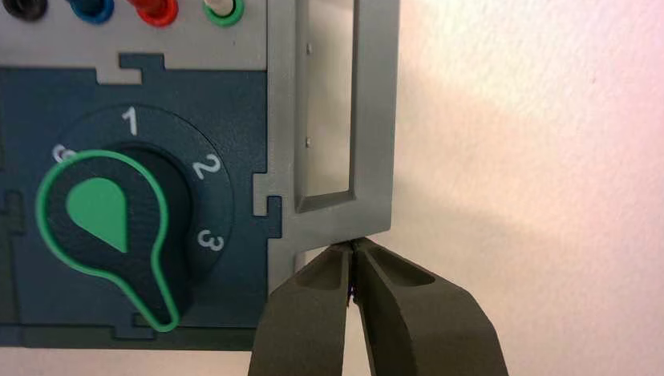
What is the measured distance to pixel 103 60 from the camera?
0.120 metres

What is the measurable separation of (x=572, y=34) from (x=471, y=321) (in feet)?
0.729

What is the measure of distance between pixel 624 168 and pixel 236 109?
247mm

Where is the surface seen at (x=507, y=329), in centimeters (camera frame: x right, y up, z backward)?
(12.2, -9.9, -23.6)

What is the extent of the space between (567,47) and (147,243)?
255mm

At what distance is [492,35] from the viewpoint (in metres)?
0.212

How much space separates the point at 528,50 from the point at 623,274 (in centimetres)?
16.5

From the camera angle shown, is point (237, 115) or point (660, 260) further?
point (660, 260)

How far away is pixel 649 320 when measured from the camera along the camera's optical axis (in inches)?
9.22

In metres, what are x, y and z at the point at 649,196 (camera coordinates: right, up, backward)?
(0.210, -0.005, -0.223)

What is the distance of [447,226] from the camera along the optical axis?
0.746ft

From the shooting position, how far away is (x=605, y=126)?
0.715 ft

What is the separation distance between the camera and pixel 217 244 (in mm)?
129

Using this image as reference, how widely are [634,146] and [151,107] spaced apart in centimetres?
27.9

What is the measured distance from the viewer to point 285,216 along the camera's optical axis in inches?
5.04

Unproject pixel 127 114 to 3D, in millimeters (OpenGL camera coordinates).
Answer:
(-74, 27, -122)

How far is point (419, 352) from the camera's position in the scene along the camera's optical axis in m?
0.070

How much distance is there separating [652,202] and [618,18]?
121 millimetres

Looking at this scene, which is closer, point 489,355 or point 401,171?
point 489,355

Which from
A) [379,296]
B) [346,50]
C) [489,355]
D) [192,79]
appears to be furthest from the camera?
[346,50]

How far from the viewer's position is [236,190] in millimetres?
126

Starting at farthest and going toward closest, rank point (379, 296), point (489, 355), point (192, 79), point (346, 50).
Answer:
point (346, 50)
point (192, 79)
point (379, 296)
point (489, 355)

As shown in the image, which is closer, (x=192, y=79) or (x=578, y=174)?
(x=192, y=79)
